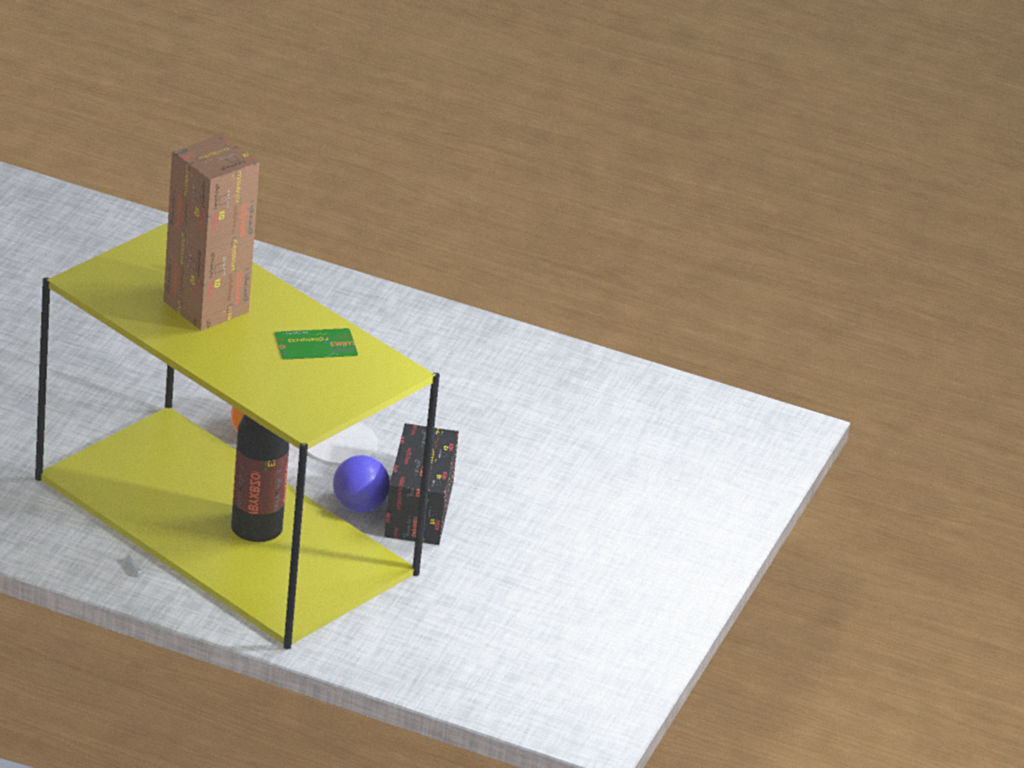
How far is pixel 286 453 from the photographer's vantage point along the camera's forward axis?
4.978 meters

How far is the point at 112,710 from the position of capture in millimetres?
5971

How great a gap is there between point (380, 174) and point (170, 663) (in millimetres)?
1330

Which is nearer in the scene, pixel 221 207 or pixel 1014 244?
pixel 221 207

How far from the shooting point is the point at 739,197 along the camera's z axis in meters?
7.194

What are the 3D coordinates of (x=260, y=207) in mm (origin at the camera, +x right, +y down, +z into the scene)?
(-403, -283, 7035)

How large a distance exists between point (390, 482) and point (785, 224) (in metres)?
2.215

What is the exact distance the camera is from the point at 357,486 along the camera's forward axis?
16.621 ft

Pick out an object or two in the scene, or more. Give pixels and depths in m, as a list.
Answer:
- box [411, 484]: 5.036 m
- ball [361, 483]: 5.066 m

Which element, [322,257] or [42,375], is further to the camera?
[322,257]

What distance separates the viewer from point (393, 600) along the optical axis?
4979 mm

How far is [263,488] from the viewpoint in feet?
16.354

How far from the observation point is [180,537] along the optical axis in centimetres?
502.2

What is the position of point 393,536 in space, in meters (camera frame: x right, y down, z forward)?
(-0.137, 0.176, 5.071)

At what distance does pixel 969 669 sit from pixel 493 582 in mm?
1384

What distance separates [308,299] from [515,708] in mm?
524

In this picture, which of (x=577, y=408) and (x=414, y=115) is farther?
(x=414, y=115)

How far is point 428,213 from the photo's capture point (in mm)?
7067
